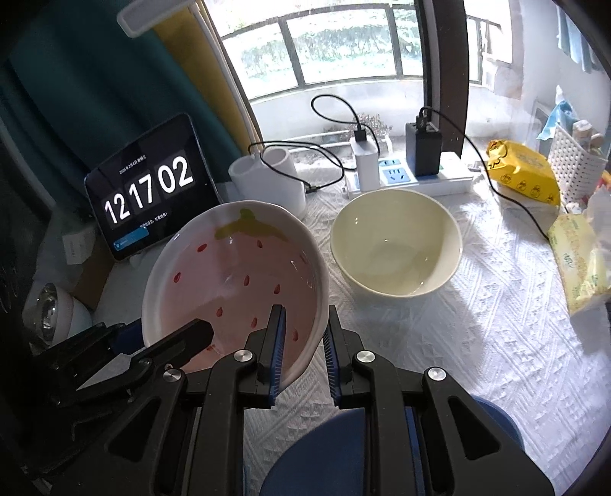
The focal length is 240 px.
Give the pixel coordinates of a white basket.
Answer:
[573, 168]

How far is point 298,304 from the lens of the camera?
14.2 centimetres

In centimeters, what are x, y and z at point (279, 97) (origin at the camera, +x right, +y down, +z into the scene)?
(-17.1, -113.5, 149.1)

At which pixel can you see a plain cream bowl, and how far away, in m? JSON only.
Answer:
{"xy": [397, 244], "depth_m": 0.245}

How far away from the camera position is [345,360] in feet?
0.253

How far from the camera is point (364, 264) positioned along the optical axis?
0.802 feet

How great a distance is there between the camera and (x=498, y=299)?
18.1 centimetres

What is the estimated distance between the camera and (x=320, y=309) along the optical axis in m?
0.101

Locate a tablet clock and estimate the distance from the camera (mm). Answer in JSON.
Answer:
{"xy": [153, 191], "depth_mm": 313}

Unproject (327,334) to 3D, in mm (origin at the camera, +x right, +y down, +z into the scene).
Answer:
(11, 36, 97)

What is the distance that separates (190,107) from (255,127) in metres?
0.115

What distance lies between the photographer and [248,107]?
307 mm

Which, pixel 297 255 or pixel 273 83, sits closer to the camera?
pixel 297 255

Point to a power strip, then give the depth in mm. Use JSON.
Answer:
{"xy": [420, 176], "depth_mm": 276}

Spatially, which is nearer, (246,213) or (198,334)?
(198,334)

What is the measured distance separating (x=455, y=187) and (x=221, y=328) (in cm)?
32.5

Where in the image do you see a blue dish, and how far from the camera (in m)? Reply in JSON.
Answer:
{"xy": [344, 439], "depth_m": 0.106}

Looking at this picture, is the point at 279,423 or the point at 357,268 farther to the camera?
the point at 357,268

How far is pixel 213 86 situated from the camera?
0.796 feet

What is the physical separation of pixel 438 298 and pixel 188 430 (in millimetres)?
233

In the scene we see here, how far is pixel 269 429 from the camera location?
0.558 ft

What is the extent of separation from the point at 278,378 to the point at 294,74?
74.71 inches
